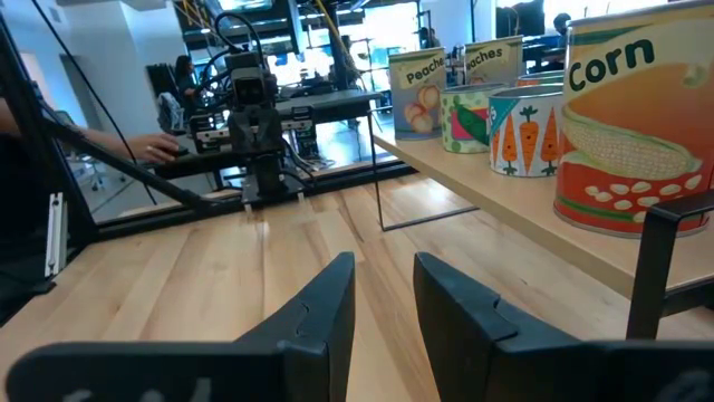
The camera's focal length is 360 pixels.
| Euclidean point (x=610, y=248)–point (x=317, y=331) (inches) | 6.6 |
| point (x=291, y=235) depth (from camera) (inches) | 23.3 |
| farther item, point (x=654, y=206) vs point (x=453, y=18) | point (x=453, y=18) |
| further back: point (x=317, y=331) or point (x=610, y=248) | point (x=610, y=248) |
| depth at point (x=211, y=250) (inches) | 23.0 |
